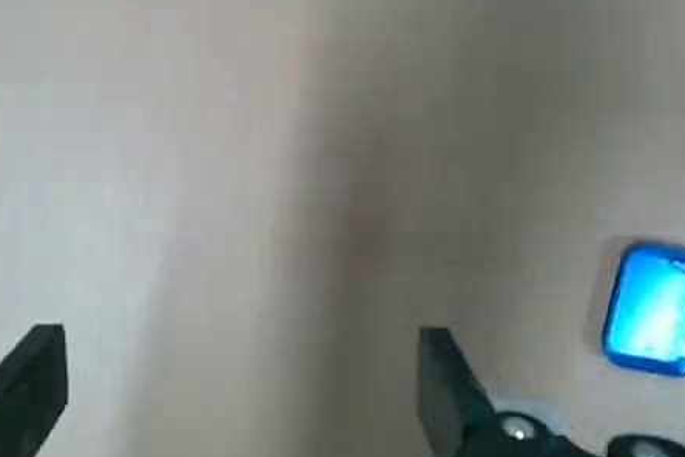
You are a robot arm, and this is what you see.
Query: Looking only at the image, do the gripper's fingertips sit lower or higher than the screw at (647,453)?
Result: higher
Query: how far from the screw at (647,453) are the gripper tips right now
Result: 9 cm
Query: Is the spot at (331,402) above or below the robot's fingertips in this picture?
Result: below
